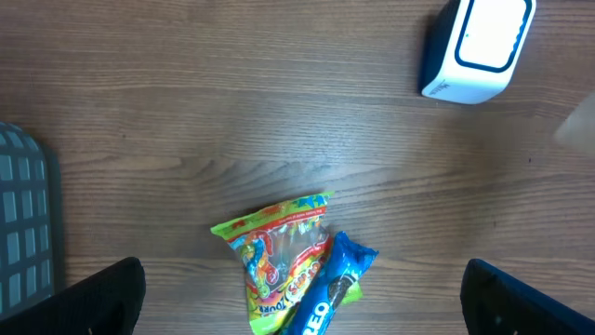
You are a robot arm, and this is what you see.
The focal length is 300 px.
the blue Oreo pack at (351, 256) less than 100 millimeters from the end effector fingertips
no
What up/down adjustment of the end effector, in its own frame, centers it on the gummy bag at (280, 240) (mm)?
The gripper's vertical error to the gummy bag at (280, 240), expressed in its own frame, is 144 millimeters down.
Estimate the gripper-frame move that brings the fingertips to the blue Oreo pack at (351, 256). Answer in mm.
The TCP reaches the blue Oreo pack at (351, 256) after a tool-frame translation of 60 millimeters right, 167 millimeters down and 192 millimeters forward.
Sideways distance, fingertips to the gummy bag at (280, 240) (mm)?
For the fingers to line up with the gummy bag at (280, 240), the hand should shift 20 millimeters left.
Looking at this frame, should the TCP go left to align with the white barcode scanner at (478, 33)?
no
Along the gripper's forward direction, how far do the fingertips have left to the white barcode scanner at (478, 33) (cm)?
For the fingertips to be even with the white barcode scanner at (478, 33), the arm must advance 30.3 centimeters.
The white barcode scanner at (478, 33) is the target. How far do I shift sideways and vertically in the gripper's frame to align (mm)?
The alignment correction needed for the white barcode scanner at (478, 33) in the gripper's own frame is 204 millimeters right and 60 millimeters up.
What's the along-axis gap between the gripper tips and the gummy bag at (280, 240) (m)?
To be level with the gummy bag at (280, 240), the gripper must still advance 0.192 meters.
